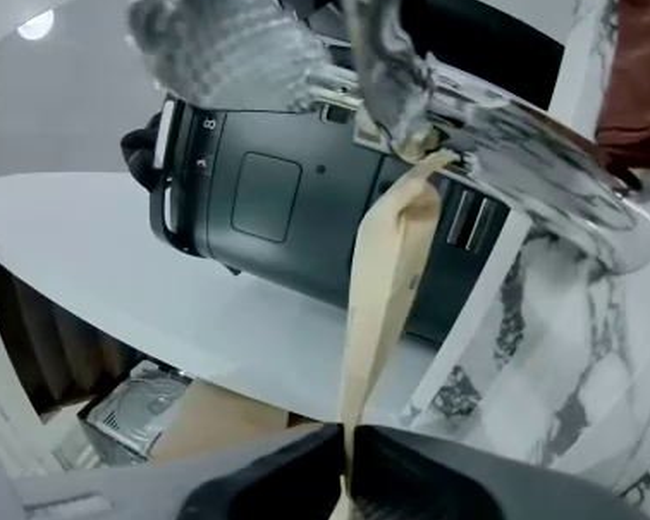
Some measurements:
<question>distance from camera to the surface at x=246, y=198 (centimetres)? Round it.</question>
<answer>52 centimetres</answer>
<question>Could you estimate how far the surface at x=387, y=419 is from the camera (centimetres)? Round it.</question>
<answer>50 centimetres</answer>
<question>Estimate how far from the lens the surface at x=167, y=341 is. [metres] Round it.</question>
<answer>0.55 metres</answer>
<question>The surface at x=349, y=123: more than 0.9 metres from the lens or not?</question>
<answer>no</answer>
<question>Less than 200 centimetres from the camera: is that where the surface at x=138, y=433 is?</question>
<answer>yes</answer>
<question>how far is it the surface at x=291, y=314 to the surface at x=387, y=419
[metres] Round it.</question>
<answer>0.41 metres</answer>
